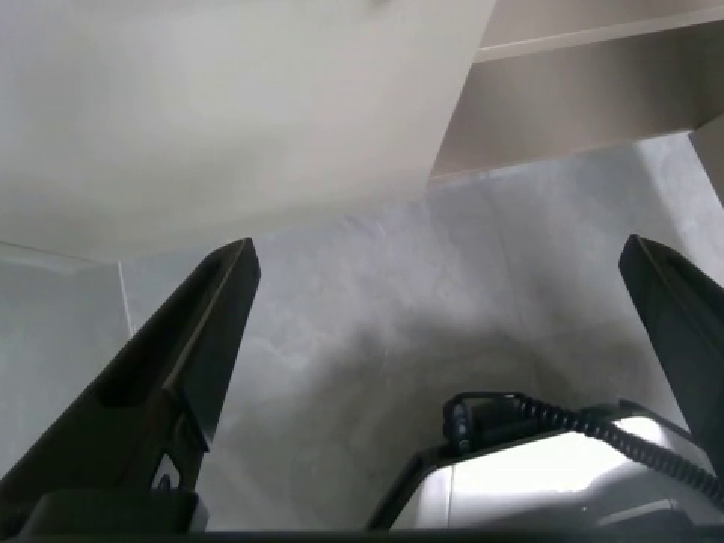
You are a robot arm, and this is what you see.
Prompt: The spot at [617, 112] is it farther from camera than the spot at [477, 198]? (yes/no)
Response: no

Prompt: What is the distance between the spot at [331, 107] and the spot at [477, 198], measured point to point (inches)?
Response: around 17.5 in

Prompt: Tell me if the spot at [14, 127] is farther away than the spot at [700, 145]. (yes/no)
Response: no

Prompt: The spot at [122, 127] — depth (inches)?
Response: around 10.6 in

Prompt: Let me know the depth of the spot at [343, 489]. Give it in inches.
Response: around 26.7 in

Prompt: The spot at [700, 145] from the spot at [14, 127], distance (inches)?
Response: around 27.6 in

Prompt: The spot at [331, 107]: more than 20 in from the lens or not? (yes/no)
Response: no

